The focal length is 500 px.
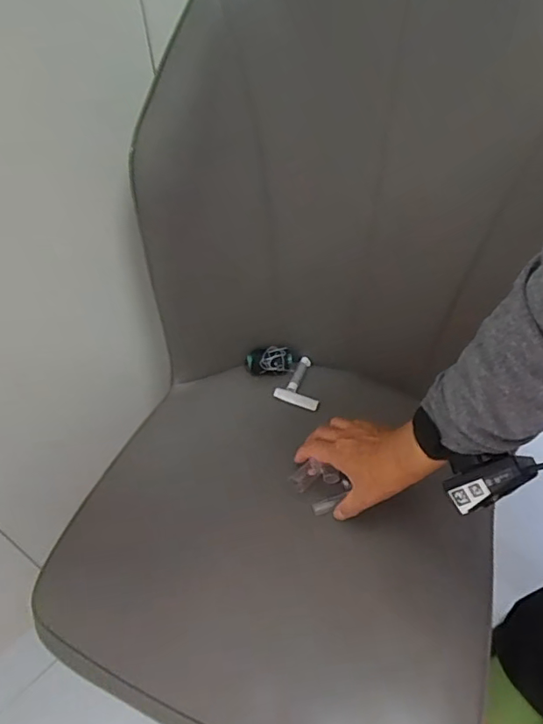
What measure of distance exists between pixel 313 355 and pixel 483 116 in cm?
32.2

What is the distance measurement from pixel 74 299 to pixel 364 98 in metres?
0.43

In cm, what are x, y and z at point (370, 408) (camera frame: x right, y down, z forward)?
(11.8, 5.6, 60.1)

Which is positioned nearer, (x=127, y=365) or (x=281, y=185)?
(x=281, y=185)

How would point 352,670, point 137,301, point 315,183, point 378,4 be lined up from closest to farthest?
point 378,4
point 352,670
point 315,183
point 137,301

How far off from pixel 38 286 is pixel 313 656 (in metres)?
0.52

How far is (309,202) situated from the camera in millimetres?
531

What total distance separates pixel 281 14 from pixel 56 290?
0.41 m

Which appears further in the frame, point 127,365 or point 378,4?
point 127,365

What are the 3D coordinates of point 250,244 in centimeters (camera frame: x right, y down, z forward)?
(-2.3, -13.2, 56.9)

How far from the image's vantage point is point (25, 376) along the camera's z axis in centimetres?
68.1

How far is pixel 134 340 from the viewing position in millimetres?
720

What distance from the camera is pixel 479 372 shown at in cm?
34.5

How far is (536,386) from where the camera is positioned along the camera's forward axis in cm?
32.3

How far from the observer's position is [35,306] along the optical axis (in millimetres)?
638

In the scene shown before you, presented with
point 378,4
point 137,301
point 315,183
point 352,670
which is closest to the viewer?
point 378,4

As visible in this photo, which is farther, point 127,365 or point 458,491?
point 127,365

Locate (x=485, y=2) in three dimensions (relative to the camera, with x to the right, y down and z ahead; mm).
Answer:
(160, -269, 377)

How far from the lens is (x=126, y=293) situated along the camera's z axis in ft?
2.26

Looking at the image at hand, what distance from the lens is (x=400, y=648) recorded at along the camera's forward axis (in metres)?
0.46

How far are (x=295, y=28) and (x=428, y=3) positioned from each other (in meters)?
0.10

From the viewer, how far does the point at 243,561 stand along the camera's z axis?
0.52m

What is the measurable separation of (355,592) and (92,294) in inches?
18.90
